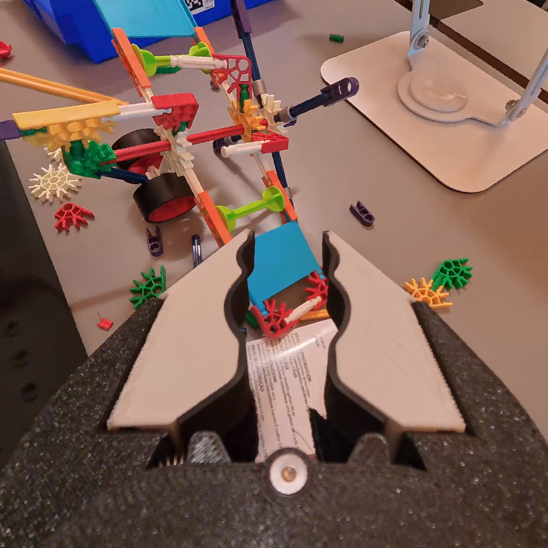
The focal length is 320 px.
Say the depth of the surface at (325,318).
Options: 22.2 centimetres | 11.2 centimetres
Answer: 22.2 centimetres
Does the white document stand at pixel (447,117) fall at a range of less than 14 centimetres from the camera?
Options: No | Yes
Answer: No
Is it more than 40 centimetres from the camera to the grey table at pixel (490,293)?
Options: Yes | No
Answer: No
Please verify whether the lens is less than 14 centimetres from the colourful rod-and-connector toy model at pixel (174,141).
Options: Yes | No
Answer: No
